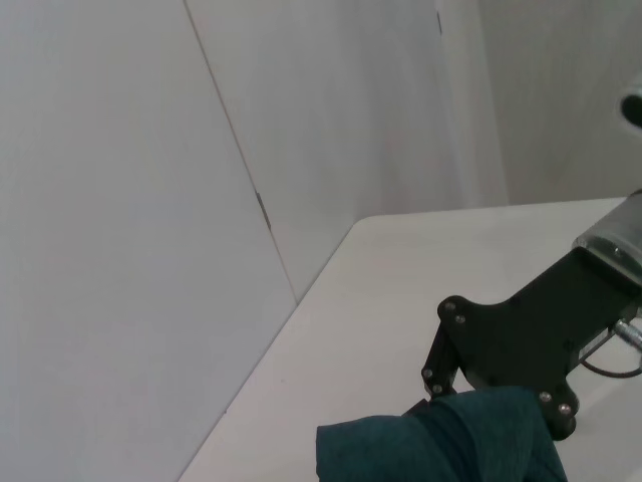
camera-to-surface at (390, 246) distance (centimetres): 77
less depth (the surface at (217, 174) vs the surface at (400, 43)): surface at (217, 174)
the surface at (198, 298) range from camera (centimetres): 55
